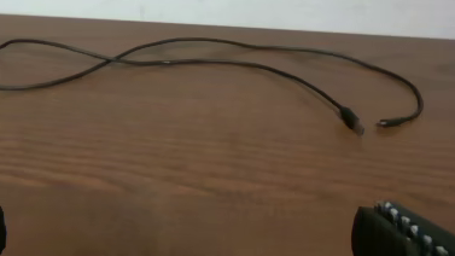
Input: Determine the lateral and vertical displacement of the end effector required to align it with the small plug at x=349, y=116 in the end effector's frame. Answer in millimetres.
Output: Move the gripper 173 millimetres right and 134 millimetres down.
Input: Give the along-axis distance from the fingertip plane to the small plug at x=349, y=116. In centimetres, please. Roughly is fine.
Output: I'd say 28 centimetres.
